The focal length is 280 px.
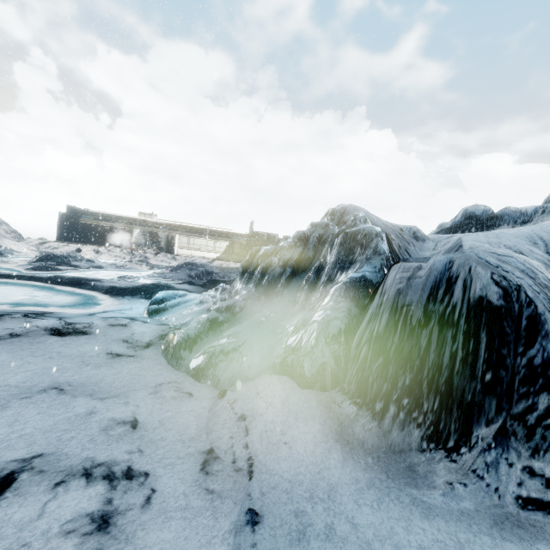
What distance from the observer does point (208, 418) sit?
4723mm

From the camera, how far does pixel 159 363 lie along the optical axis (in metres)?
6.71

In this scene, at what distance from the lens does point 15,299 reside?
1185cm

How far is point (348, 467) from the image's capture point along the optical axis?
3.51 meters

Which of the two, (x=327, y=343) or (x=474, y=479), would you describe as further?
(x=327, y=343)

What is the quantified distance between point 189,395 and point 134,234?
1405 inches

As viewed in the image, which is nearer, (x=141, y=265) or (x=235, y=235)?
(x=141, y=265)

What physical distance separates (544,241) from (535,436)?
661 cm

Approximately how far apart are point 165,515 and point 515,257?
536cm

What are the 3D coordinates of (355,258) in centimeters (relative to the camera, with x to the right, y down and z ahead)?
(180, -37, 615)

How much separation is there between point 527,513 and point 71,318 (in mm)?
10869

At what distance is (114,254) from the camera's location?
3162 cm

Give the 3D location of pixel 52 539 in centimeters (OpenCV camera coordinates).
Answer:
(-200, 238, 248)

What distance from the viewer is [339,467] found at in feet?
11.6

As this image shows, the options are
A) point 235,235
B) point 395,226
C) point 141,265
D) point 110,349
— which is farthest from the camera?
point 235,235

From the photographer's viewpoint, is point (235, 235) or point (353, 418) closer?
point (353, 418)

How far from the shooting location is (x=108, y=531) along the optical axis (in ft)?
8.65

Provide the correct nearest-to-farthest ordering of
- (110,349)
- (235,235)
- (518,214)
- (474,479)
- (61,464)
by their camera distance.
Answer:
1. (474,479)
2. (61,464)
3. (110,349)
4. (518,214)
5. (235,235)

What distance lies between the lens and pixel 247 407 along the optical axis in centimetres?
468

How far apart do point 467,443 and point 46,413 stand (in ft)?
19.3

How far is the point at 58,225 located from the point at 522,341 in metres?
43.6

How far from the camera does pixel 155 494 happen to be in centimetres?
311

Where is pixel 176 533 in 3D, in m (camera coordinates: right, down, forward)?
(-0.99, 2.59, 2.76)
